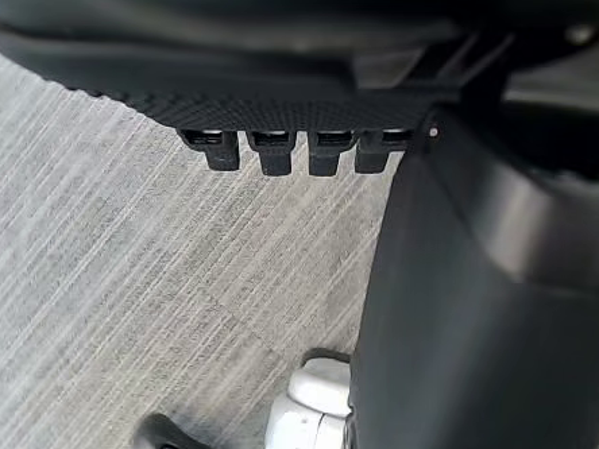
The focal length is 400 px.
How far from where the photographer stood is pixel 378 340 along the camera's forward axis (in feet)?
0.24

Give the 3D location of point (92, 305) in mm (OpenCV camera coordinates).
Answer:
(-341, 133, 652)

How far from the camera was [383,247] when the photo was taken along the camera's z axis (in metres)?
0.08

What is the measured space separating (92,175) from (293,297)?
39.0 cm

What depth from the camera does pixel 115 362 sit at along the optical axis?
64.3 centimetres

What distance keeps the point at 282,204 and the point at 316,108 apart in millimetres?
549

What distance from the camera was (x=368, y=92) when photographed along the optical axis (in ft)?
0.21

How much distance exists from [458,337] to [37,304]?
77.1cm

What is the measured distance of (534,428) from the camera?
2.03 inches

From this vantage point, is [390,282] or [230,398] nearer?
[390,282]

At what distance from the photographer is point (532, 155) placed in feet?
0.16

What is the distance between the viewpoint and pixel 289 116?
0.08 m

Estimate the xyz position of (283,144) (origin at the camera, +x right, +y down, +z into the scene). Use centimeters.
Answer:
(-0.5, -2.3, 11.9)

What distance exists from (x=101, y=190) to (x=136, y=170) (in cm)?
6.8

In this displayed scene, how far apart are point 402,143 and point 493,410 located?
64 mm

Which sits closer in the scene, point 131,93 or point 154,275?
point 131,93

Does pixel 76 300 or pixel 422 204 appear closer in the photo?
pixel 422 204

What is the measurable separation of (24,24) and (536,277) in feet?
0.23

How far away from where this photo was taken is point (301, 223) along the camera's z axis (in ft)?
2.03

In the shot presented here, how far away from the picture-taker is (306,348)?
0.60 meters

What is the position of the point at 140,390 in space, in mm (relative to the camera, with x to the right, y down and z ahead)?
(-255, 267, 636)
